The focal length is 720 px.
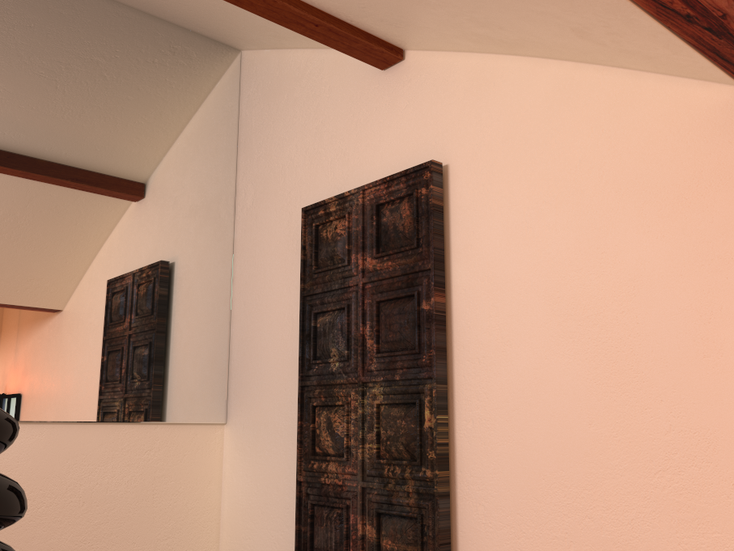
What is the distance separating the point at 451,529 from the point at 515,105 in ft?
3.93

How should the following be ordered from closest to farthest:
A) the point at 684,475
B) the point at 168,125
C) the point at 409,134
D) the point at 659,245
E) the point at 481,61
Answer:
the point at 684,475 < the point at 659,245 < the point at 481,61 < the point at 409,134 < the point at 168,125

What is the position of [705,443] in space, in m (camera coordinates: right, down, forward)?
(0.71, 0.35, 1.50)

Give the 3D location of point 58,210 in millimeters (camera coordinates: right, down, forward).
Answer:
(-1114, -234, 2578)

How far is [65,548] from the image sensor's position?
2404 millimetres

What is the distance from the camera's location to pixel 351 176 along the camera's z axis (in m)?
2.54

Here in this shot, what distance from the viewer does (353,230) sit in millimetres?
2376

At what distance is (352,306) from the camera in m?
2.31

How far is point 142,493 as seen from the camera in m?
2.61

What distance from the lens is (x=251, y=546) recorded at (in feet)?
8.67

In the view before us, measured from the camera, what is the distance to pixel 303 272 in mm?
2549

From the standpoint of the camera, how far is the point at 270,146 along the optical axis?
2980mm

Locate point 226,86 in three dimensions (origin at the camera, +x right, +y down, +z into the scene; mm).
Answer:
(-623, -841, 3215)

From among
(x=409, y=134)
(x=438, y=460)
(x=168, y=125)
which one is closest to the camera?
(x=438, y=460)

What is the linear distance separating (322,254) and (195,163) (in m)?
0.88

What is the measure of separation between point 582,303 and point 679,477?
0.45m

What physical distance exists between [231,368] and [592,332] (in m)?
1.64

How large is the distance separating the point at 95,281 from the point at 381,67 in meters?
1.29

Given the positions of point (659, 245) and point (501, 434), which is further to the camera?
point (501, 434)

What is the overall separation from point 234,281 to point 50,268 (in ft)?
2.45

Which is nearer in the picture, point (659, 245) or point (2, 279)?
point (659, 245)

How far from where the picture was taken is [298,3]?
2.17 meters

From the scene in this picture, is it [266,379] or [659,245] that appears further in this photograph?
[266,379]
